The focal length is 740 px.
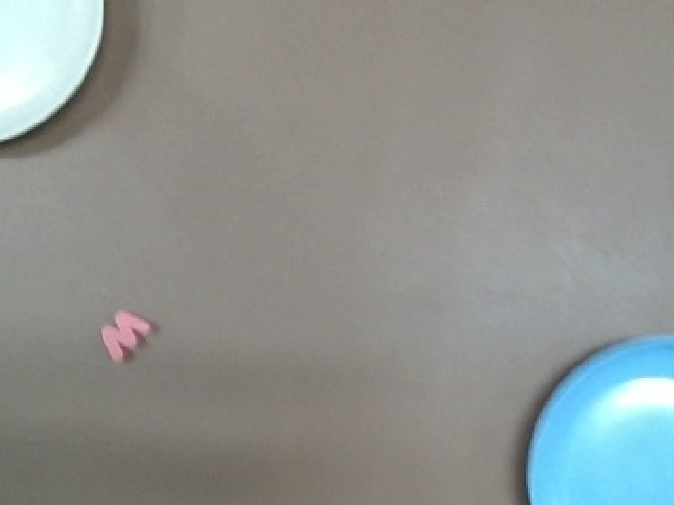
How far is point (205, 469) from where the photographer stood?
1.765 ft

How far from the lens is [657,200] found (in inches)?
20.67

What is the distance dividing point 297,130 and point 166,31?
11.9cm

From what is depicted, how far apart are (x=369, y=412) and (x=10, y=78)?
35.4cm

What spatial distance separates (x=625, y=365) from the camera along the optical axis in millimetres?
509

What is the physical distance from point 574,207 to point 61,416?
0.41 m

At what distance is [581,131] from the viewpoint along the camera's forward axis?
1.751 ft

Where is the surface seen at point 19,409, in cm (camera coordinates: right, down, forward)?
(-23.0, 11.5, 55.3)

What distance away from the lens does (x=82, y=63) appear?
1.831ft

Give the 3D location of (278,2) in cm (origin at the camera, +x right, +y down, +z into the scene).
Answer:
(-4.1, -18.0, 56.0)

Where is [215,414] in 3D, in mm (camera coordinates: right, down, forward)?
(-88, 119, 541)

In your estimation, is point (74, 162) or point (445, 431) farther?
point (74, 162)

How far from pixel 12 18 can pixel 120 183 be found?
141mm

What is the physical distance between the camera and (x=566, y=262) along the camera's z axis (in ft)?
1.73

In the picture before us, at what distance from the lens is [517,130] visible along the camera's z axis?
0.54m

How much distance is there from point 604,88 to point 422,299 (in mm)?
205

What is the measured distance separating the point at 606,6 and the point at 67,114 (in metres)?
0.40

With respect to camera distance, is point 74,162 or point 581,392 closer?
point 581,392

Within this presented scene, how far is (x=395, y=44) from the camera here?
55.0 cm

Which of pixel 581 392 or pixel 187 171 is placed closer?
pixel 581 392

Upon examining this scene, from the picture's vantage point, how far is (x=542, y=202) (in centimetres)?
53.2
